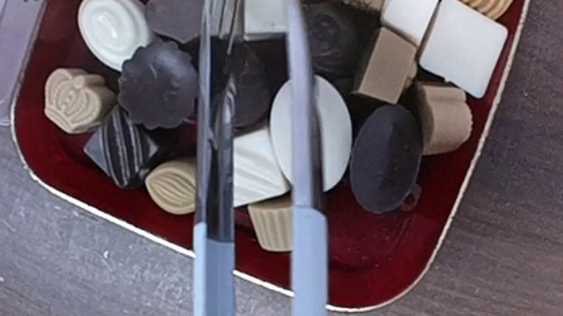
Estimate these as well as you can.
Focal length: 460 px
Sorting detections by x ascending, would the red tray seen at (384, 254) come after or before an object sitting exactly at the image centre?

After

Compared with panning right, does panning the camera left carry more or less chance of the red tray seen at (384, 254) blocking the middle of the view?

Less

